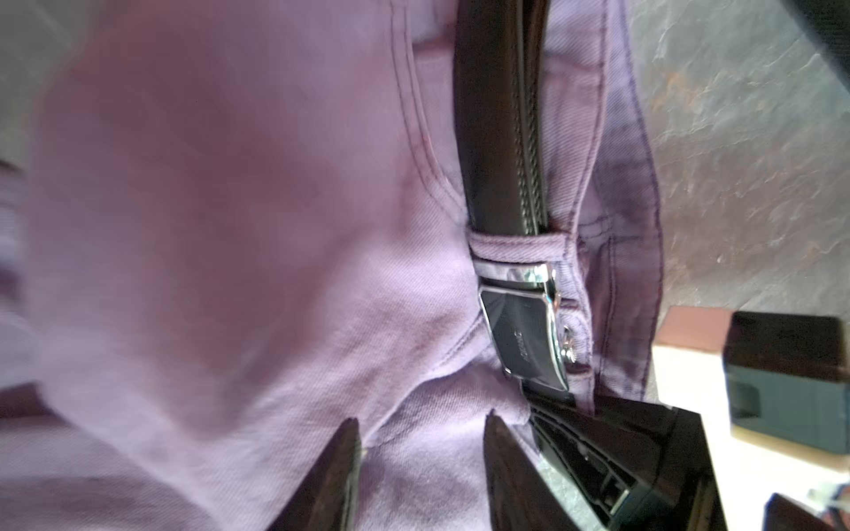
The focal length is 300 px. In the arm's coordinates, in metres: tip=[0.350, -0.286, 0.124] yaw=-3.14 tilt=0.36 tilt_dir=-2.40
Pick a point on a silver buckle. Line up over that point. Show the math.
Silver buckle: pixel (518, 290)
Going straight down, the gripper lands at: (394, 351)
Error right in the image: about 0.058 m
Error up in the image: about 0.027 m
Image right, in the arm's axes = (cos(yaw), sin(yaw)) = (cos(-3.14), sin(-3.14)) = (-1.000, -0.002)
Image up, in the arm's axes = (-sin(yaw), cos(yaw)) = (0.002, -1.000)
Move = error right * image right + error up * image up = 0.058 * (-1.000, -0.002) + 0.027 * (0.002, -1.000) = (-0.058, -0.027) m
Target = tip + move = (0.350, -0.286) + (-0.058, -0.027) = (0.292, -0.313) m
Length of the move = sqrt((-0.058)^2 + (-0.027)^2) = 0.064 m
Lined up to begin with (within 0.02 m)? 0.064 >= 0.02, so no
